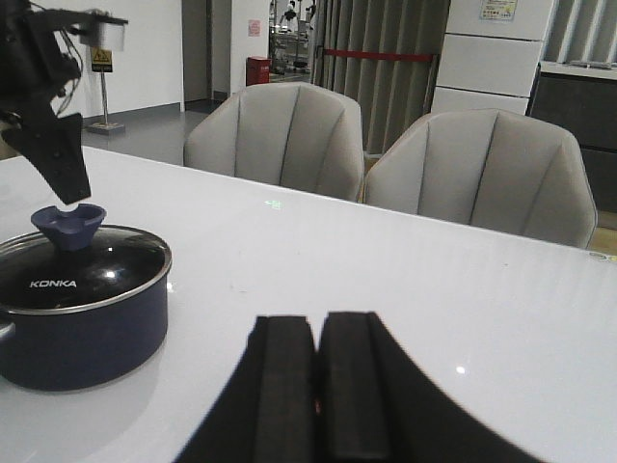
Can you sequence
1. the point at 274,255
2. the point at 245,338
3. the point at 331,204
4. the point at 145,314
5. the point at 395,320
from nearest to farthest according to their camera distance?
the point at 145,314, the point at 245,338, the point at 395,320, the point at 274,255, the point at 331,204

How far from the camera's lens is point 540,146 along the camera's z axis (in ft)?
3.508

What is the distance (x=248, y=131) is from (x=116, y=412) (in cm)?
98.3

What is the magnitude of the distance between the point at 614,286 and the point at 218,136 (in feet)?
3.117

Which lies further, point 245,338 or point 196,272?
point 196,272

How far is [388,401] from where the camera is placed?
0.271 ft

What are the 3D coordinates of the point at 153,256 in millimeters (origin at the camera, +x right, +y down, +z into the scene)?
(-152, 36, 478)

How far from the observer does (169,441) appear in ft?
1.247

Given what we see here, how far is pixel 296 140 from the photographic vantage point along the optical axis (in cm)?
128.3

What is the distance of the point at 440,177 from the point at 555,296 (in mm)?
540

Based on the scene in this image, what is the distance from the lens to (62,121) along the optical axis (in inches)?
14.82

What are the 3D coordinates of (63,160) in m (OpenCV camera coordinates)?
(-0.197, -0.049, 0.389)

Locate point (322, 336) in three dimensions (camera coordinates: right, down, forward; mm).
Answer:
(4, 27, 111)

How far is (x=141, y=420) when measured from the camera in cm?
39.7

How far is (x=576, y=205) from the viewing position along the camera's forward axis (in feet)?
3.170

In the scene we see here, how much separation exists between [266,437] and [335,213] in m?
0.804

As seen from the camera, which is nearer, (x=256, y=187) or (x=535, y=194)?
(x=256, y=187)

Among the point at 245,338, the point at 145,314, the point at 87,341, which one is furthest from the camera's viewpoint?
the point at 245,338

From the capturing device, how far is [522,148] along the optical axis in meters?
1.088

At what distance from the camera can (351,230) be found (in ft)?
2.661

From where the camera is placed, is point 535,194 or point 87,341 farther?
point 535,194

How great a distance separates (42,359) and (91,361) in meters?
0.036

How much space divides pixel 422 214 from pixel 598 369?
26.61 inches
